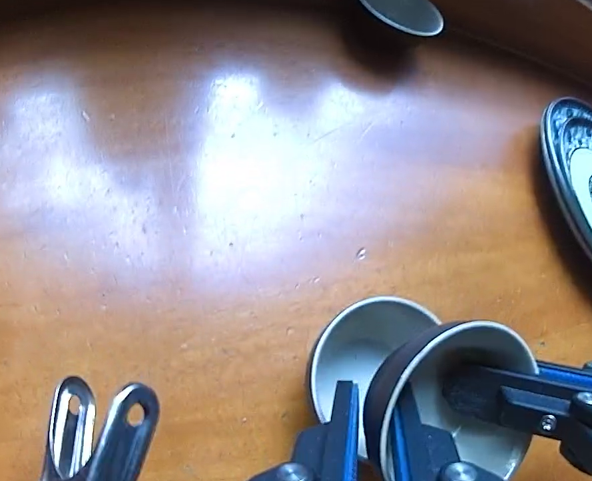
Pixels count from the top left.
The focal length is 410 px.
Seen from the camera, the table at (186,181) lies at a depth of 187 mm.
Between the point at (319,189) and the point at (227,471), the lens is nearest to the point at (227,471).
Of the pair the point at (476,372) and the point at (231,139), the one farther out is the point at (231,139).
